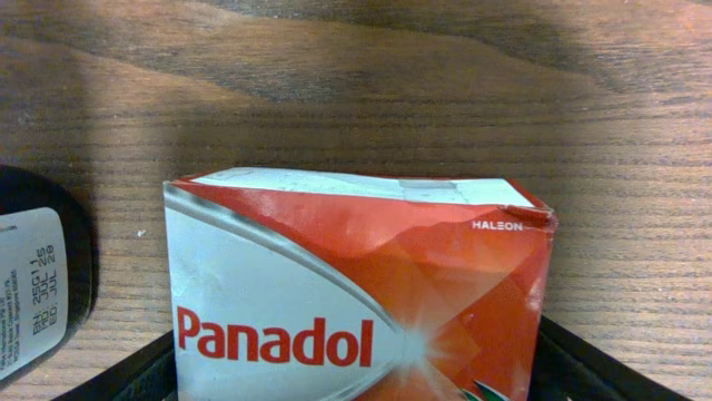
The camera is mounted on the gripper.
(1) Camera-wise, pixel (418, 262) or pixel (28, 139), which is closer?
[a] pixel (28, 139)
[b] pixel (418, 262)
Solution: b
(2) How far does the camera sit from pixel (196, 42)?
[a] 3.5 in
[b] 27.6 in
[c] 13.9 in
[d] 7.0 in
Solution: a
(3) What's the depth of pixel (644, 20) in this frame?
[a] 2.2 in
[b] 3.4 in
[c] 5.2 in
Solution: b
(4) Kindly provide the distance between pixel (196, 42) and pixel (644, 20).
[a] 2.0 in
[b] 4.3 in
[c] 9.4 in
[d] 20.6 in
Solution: b
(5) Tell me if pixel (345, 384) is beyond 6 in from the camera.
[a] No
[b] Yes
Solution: a
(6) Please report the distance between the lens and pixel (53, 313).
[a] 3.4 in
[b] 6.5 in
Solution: a
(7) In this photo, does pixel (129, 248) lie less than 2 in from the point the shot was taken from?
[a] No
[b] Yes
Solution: a
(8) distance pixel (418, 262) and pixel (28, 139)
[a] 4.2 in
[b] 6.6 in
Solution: a
